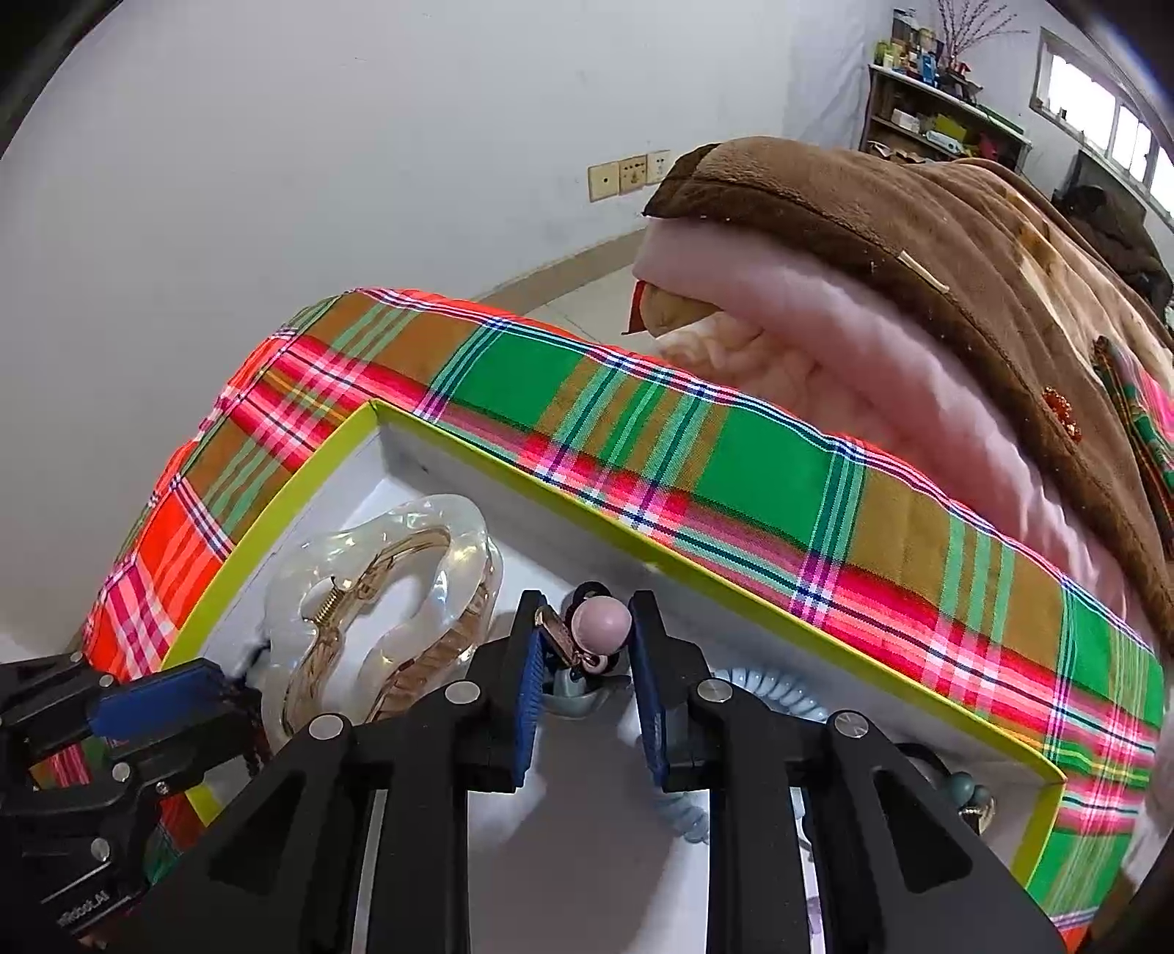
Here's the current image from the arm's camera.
In this wrist-camera shot, is the pink ball at (601, 624) to the right or the left of the plaid cloth at (829, 528)?
Answer:
left
Is the width of the pink ball at (601, 624) over 3 cm?
Answer:
No.
